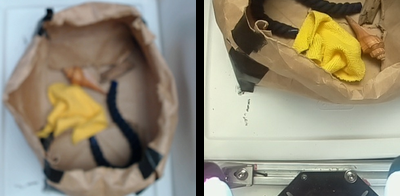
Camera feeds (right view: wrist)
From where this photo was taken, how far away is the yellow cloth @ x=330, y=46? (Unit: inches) Close to 10 inches.
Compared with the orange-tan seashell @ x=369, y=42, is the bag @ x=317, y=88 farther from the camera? no
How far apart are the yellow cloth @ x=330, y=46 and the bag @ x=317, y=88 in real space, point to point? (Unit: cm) Somewhere around 10 centimeters.
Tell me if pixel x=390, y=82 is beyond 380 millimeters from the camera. no
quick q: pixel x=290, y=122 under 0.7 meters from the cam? yes
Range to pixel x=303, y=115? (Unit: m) Looks like 0.28 meters.
